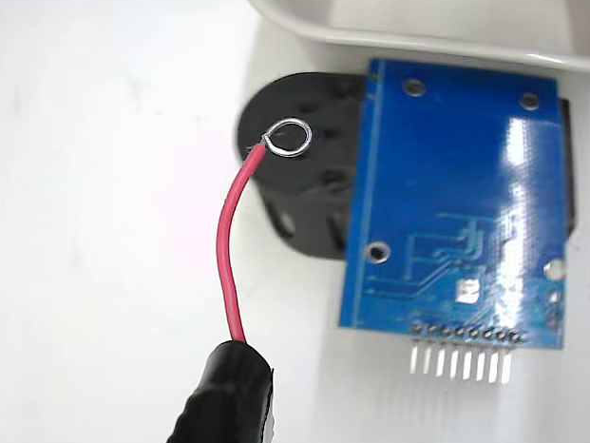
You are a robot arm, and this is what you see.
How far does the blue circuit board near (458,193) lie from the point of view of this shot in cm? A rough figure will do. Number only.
25

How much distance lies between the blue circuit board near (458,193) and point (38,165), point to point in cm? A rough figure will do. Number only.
27

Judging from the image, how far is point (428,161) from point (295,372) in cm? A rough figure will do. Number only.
12

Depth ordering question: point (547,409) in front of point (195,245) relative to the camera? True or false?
true

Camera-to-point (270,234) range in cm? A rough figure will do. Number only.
34

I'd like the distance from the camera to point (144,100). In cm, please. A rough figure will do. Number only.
39

